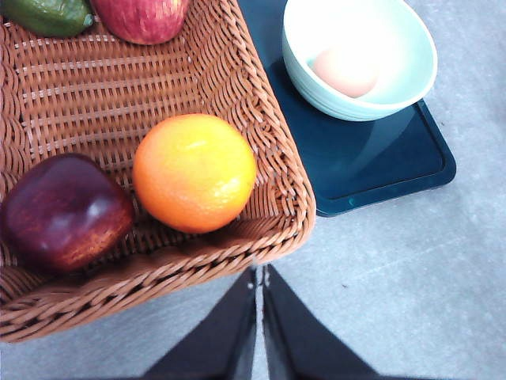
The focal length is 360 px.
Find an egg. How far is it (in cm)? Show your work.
Pixel: (346, 66)
Edges: (326, 49), (377, 80)
Size in the image = √((377 − 326)² + (80 − 49)²) = 60 px
Actual size ≈ 5.8 cm
Depth = focal length × actual size ÷ size in the image = 360 × 5.8 ÷ 60 = 34.8 cm
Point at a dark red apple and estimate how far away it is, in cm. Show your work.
Pixel: (66, 213)
Edges: (22, 178), (103, 252)
Size in the image = √((103 − 22)² + (252 − 178)²) = 110 px
Actual size ≈ 5.6 cm
Depth = focal length × actual size ÷ size in the image = 360 × 5.6 ÷ 110 = 18.3 cm
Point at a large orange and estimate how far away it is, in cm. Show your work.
Pixel: (195, 166)
Edges: (140, 142), (247, 200)
Size in the image = √((247 − 140)² + (200 − 142)²) = 122 px
Actual size ≈ 7.3 cm
Depth = focal length × actual size ÷ size in the image = 360 × 7.3 ÷ 122 = 21.5 cm
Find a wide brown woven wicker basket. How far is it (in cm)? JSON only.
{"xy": [87, 94], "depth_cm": 27.3}
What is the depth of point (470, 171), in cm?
35.8
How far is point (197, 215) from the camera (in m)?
0.211
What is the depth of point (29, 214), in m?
0.179
